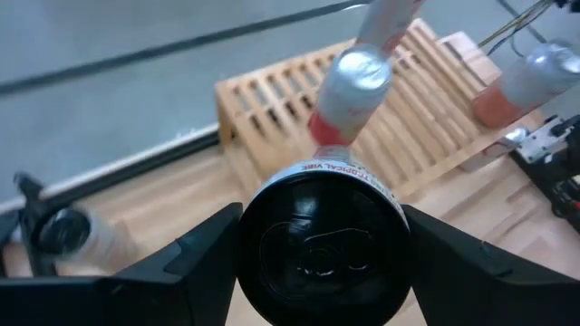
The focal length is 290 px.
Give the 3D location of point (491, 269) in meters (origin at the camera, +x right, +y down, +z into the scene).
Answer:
(0.042, 0.022, 0.061)

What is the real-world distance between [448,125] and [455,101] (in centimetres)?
5.5

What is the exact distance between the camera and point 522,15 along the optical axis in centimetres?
101.4

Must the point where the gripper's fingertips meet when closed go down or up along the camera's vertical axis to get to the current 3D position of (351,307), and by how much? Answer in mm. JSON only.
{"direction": "down", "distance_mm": 24}

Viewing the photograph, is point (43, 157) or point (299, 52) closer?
point (43, 157)

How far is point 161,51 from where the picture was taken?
1647 mm

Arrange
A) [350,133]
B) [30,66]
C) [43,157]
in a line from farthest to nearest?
[30,66] → [43,157] → [350,133]

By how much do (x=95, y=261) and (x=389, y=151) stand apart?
38.7 centimetres

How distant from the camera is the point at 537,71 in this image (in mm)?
353

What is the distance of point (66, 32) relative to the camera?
1.596 meters

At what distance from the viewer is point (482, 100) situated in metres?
0.432

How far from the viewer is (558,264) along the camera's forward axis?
0.553 meters

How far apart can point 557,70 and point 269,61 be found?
1560mm

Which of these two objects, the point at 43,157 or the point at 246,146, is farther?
the point at 43,157

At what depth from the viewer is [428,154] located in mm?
406

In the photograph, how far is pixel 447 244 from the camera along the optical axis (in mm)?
74

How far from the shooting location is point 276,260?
0.091 meters

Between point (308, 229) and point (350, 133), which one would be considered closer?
point (308, 229)

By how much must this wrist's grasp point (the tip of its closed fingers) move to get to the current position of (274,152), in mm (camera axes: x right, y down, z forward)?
(-33, -35, 256)

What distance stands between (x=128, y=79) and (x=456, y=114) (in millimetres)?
1604

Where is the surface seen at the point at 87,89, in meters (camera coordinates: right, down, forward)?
(-1.039, -0.388, 1.471)

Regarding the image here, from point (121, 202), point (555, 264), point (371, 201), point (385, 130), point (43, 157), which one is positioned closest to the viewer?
point (371, 201)

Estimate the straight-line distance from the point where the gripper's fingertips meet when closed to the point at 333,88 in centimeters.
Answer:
20.3

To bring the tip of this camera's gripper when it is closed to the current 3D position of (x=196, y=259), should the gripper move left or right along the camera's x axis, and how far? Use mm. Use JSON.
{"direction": "left", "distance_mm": 31}

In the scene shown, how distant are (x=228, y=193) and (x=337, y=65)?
307mm

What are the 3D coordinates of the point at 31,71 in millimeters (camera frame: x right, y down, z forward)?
(-1313, -471, 1460)

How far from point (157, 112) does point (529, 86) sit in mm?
1490
